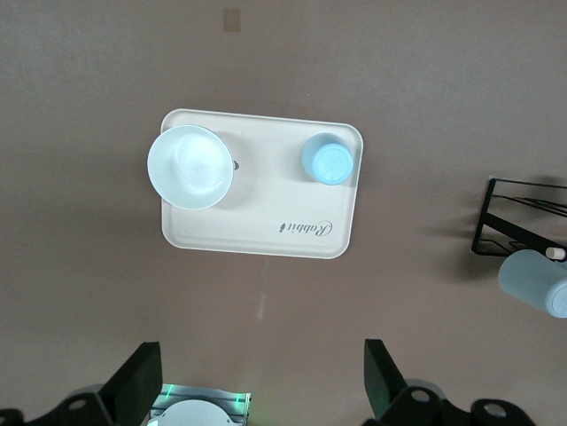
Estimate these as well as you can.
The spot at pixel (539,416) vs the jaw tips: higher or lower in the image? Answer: lower
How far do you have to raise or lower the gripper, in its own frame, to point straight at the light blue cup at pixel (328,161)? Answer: 10.8 centimetres up
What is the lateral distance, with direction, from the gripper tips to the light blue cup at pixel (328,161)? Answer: 6.4 centimetres to the right
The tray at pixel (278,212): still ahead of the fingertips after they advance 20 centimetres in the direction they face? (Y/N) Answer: Y
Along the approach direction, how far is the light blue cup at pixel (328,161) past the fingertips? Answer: approximately 29.1 centimetres
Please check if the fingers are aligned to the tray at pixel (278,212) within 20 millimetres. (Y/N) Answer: N
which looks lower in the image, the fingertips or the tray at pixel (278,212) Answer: the fingertips
